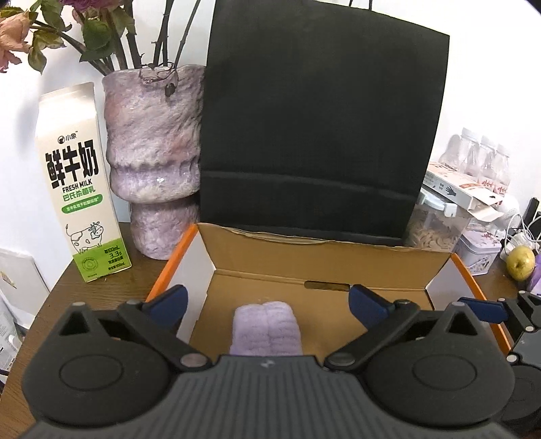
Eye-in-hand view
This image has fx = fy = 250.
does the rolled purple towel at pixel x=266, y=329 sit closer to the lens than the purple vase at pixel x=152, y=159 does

Yes

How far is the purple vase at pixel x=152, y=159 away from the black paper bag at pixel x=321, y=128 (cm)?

17 cm

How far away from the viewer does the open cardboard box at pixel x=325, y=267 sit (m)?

0.29 m

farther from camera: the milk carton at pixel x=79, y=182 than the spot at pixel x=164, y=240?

No

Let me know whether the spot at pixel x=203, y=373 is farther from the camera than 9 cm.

No

